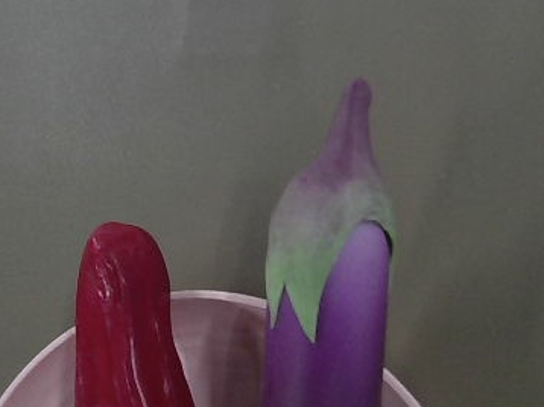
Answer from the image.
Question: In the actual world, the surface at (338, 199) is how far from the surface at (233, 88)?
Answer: Straight line: 11.1cm.

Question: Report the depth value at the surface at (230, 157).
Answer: Close to 29.1cm.

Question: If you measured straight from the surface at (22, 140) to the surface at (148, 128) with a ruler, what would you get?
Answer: Estimated: 6.6cm.

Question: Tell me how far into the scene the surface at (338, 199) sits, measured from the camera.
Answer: That's 20.3cm.

